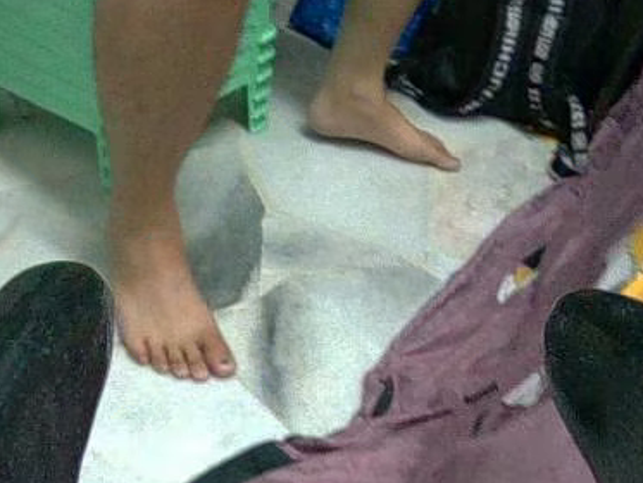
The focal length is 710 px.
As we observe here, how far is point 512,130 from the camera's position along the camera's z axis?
3.958ft

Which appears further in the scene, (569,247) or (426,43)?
(426,43)

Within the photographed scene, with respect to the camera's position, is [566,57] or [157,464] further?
[566,57]

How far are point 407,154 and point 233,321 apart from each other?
16.63 inches

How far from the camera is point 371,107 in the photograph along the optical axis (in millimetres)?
1023

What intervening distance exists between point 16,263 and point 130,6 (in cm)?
41.5

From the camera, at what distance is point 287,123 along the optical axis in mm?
1108

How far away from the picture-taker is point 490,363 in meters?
0.73

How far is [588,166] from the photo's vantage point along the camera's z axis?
1081 mm

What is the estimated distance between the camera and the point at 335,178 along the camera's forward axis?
1020 mm

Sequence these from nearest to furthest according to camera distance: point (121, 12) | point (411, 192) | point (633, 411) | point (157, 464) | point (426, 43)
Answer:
point (633, 411), point (121, 12), point (157, 464), point (411, 192), point (426, 43)

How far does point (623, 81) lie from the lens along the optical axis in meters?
1.12

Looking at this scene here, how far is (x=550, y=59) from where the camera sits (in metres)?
1.11

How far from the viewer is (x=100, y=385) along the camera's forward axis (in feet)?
0.32

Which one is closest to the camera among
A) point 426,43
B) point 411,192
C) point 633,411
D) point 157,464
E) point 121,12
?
point 633,411

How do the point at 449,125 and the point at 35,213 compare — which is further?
the point at 449,125

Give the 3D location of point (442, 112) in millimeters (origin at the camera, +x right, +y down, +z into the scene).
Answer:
(205, -220, 1203)

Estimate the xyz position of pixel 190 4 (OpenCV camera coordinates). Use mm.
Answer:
(-100, -180, 526)

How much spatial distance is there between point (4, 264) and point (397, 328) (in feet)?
1.57

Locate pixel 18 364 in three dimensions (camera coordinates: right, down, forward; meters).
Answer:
(-0.031, 0.013, 0.069)

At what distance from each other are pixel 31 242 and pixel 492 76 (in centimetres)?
75.1

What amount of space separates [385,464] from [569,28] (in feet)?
2.60

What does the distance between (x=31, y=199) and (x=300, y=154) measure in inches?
15.34
